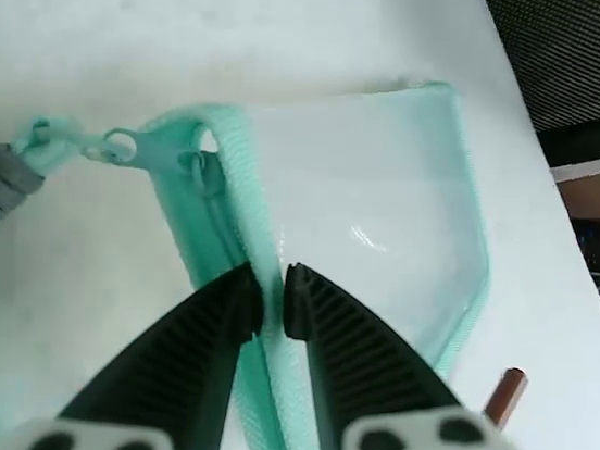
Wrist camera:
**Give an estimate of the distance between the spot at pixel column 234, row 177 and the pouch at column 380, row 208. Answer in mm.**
139 mm

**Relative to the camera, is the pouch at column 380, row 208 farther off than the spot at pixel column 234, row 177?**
Yes

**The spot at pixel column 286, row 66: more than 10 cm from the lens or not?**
Yes

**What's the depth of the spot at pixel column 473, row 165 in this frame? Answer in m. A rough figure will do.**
0.32 m

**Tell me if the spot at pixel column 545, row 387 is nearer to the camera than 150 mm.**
No

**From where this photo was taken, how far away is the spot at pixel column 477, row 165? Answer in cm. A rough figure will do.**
33 cm

